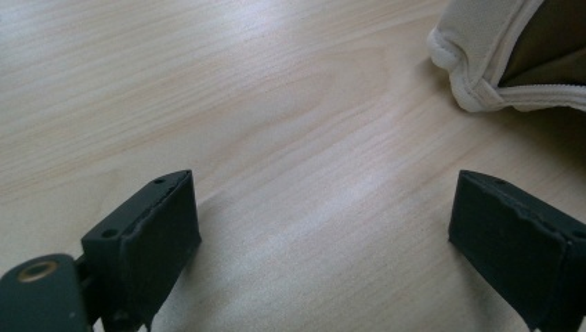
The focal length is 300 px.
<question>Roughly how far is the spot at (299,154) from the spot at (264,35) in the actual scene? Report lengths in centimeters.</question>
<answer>7.2</answer>
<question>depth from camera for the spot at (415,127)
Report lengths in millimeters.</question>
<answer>128</answer>
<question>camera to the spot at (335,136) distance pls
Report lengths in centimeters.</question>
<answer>12.7</answer>
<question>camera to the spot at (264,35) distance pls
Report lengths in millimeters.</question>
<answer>155</answer>
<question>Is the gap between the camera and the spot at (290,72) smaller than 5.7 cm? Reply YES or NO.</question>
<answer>NO.</answer>
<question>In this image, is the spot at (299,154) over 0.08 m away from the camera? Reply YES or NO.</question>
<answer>YES.</answer>
